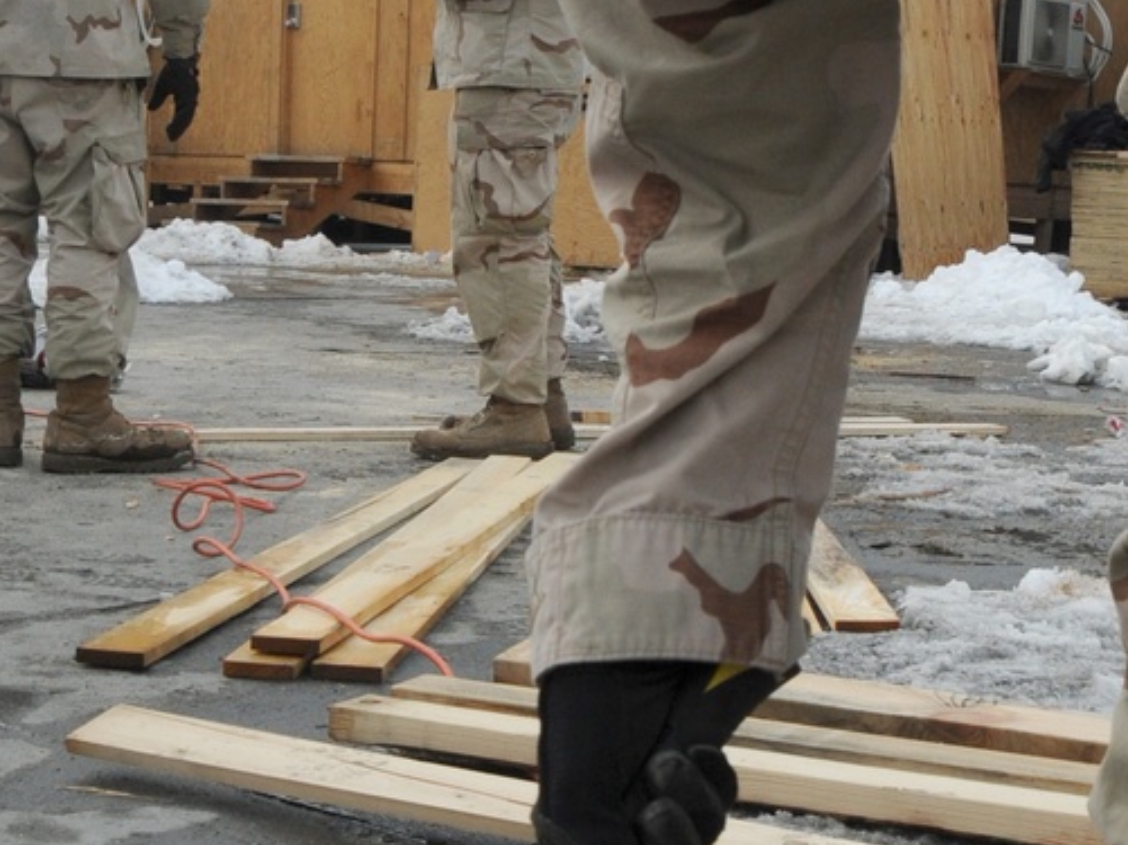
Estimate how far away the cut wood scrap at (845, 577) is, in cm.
473.4
